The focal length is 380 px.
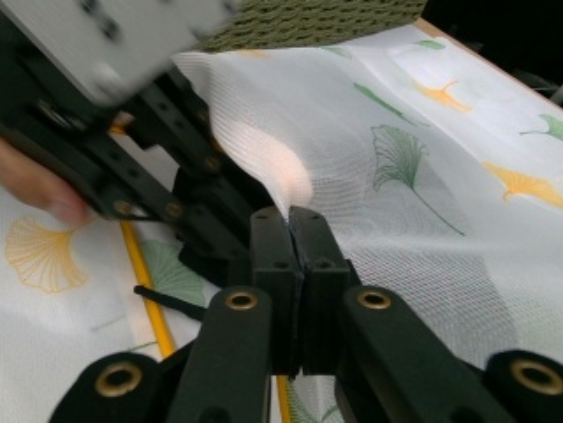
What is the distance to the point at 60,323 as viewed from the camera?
6.79 inches

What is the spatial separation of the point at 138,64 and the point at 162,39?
0.012 meters

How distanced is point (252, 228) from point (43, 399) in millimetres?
133

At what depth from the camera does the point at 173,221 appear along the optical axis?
0.530 feet

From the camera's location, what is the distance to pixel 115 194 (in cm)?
15.0

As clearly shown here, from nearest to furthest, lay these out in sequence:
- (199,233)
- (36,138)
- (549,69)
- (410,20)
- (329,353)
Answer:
1. (329,353)
2. (36,138)
3. (199,233)
4. (410,20)
5. (549,69)

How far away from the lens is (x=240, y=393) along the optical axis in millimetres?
51

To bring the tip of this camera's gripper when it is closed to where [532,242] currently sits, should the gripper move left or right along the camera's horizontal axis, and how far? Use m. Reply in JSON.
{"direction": "right", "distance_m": 0.166}

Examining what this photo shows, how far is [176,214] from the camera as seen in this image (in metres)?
0.161

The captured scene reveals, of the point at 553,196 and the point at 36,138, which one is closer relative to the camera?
the point at 36,138

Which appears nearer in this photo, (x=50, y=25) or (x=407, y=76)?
(x=50, y=25)

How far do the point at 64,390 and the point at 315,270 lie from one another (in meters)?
0.144

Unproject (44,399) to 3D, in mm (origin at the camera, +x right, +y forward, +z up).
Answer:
(-101, 154, -80)

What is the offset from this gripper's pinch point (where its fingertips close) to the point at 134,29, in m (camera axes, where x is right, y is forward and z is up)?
(-0.048, 0.008, 0.068)

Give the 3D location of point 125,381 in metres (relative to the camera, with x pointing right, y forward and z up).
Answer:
(-0.023, 0.055, -0.025)

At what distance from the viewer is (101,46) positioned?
4.66 inches

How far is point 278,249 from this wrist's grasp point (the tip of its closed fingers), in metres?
0.024

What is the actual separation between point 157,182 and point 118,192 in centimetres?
1.6

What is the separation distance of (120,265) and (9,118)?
0.090 m

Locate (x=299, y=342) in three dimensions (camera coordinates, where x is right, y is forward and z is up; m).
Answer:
(0.004, 0.085, -0.029)

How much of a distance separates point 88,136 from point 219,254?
2.93 inches

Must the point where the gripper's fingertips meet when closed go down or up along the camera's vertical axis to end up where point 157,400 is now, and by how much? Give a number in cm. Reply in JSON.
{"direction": "down", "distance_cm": 1.9}

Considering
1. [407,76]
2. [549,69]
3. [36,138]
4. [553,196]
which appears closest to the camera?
[36,138]

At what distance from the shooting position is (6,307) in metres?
0.170

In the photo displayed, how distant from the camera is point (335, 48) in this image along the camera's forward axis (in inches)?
14.75

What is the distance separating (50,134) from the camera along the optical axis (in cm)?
13.7

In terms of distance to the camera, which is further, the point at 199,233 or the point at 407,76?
the point at 407,76
